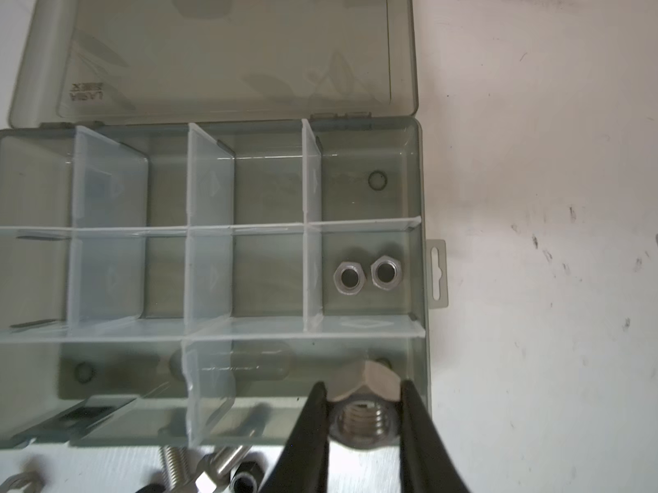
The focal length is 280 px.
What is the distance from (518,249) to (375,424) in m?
0.192

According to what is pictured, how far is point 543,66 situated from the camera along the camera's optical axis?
0.216m

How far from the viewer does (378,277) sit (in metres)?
0.212

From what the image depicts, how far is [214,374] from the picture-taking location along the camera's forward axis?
0.202 meters

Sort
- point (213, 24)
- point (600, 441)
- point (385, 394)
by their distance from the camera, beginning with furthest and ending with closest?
point (213, 24) > point (600, 441) > point (385, 394)

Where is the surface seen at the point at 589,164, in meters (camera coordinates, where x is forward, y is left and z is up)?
(0.205, -0.214, 0.063)

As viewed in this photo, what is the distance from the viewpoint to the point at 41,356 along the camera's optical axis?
0.247 meters

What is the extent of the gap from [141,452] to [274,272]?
0.170 meters

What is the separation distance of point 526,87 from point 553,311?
175mm

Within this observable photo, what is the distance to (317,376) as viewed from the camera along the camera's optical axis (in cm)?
22.0

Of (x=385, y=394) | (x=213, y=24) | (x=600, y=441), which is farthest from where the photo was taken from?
(x=213, y=24)

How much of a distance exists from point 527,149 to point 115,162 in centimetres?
31.8

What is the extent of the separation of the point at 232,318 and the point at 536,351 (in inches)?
9.41

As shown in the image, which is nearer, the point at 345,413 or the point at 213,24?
the point at 345,413

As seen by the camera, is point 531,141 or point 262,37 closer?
point 531,141

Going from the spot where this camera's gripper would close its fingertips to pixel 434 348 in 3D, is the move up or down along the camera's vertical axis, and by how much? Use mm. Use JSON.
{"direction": "down", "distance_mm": 25}

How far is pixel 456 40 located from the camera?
227 mm

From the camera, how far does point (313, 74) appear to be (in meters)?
0.239

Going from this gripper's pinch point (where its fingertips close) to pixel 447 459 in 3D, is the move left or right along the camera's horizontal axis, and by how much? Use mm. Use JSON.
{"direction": "right", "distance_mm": 17}

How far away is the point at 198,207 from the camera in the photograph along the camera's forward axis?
7.47 inches

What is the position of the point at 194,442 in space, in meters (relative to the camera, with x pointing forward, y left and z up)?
(0.175, 0.079, -0.109)

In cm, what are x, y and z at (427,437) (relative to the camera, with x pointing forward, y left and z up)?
(6.9, -2.6, -4.6)

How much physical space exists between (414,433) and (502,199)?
0.665 ft

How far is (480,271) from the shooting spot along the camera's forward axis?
8.28 inches

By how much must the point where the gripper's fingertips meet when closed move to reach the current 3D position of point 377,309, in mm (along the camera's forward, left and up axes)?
(121, -28, 4)

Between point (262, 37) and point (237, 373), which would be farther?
point (262, 37)

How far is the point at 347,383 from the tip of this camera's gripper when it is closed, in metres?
0.014
